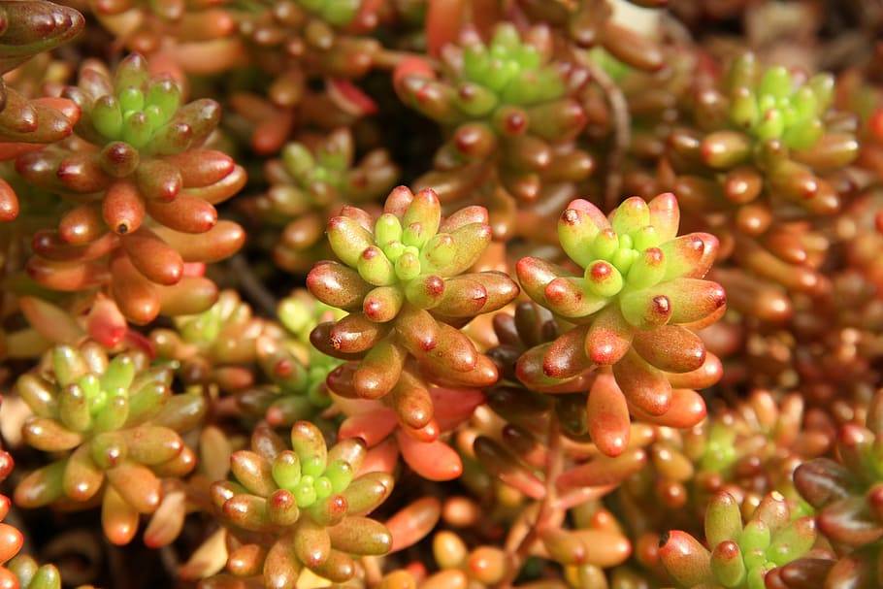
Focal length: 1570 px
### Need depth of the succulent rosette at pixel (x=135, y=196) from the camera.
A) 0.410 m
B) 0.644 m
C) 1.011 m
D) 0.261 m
D) 0.261 m

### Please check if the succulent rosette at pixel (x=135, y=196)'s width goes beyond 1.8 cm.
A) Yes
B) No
A) Yes

